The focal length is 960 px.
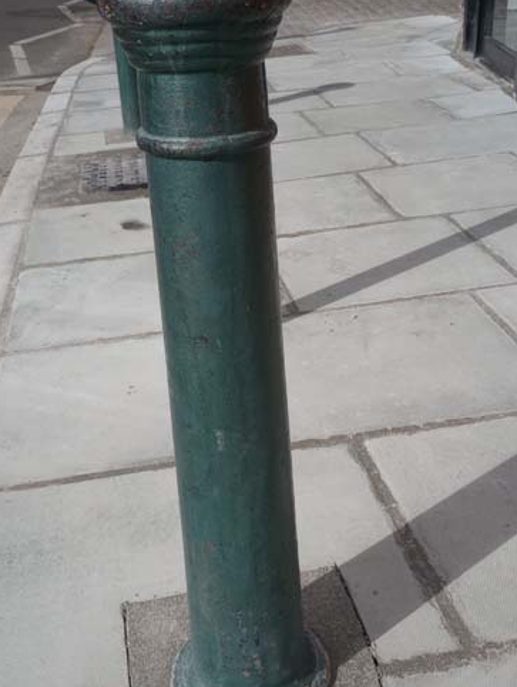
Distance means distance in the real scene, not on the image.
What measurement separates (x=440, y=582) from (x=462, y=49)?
745cm

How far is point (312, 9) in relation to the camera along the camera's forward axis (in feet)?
43.3

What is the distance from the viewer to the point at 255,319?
5.38 ft

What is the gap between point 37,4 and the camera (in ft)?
55.6

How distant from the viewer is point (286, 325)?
3781mm

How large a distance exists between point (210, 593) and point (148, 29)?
41.1 inches

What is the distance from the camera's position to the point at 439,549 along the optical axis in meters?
2.47

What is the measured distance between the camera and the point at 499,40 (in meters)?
7.97

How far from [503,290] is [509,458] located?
4.23 feet

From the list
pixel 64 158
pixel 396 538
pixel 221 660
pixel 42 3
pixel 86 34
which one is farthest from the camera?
pixel 42 3

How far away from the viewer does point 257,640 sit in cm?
189

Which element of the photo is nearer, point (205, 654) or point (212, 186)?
point (212, 186)

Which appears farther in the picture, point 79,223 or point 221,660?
point 79,223

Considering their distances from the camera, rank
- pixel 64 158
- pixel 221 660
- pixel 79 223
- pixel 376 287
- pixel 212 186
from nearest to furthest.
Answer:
pixel 212 186
pixel 221 660
pixel 376 287
pixel 79 223
pixel 64 158

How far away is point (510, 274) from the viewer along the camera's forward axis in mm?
4109

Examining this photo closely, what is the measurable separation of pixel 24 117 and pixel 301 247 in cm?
480

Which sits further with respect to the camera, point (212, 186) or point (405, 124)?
point (405, 124)

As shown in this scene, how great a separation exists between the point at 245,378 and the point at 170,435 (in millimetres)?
1433

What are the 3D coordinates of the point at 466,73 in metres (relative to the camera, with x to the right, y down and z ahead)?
(1.74, -2.26, 8.21)

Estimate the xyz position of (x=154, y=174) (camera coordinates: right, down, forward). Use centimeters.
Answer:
(-17, -27, 158)

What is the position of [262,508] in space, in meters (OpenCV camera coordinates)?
(0.01, 0.31, 1.78)

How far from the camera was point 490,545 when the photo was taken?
2.47m

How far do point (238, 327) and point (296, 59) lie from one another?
8.54 meters
